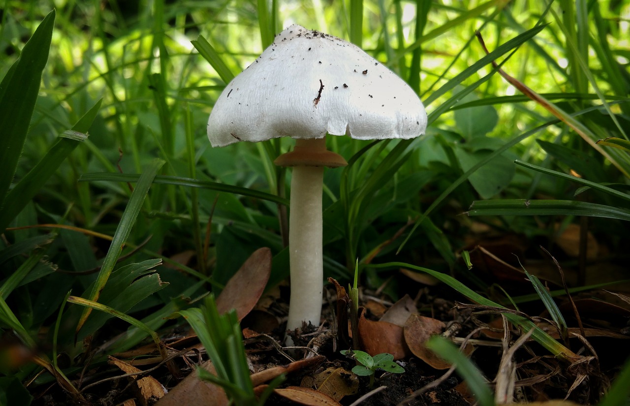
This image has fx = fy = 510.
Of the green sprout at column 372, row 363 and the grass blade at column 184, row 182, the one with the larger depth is the grass blade.
